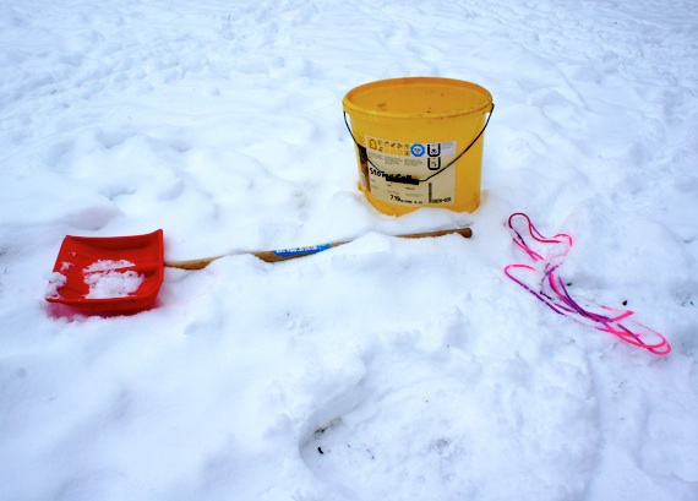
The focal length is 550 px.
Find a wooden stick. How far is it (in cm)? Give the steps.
Location: (309, 250)
Opposite edges: (164, 265), (470, 230)
Size in the image = sqrt((470 - 164)^2 + (265 - 230)^2) = 308 px
Physical size: about 68.0 cm
Distance = focal length * physical size / size in the image = 550 * 68.0 / 308 = 121.4 cm
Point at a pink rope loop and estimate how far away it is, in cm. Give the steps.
Location: (562, 295)
Opposite edges: (507, 224), (666, 354)
Size in the image = sqrt((666 - 507)^2 + (354 - 224)^2) = 205 px
Physical size: about 43.1 cm
Distance = focal length * physical size / size in the image = 550 * 43.1 / 205 = 115.6 cm
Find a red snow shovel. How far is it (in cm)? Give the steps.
Location: (141, 268)
Opposite edges: (49, 279), (472, 232)
Size in the image = sqrt((472 - 49)^2 + (279 - 232)^2) = 426 px
Physical size: about 90.9 cm
Distance = focal length * physical size / size in the image = 550 * 90.9 / 426 = 117.4 cm
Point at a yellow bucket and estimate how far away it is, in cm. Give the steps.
Location: (419, 142)
Opposite edges: (348, 92), (479, 184)
Size in the image = sqrt((479 - 348)^2 + (184 - 92)^2) = 160 px
Physical size: about 37.0 cm
Distance = focal length * physical size / size in the image = 550 * 37.0 / 160 = 127.2 cm
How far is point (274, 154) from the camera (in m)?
1.64
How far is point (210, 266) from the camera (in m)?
1.21
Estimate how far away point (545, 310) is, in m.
1.14
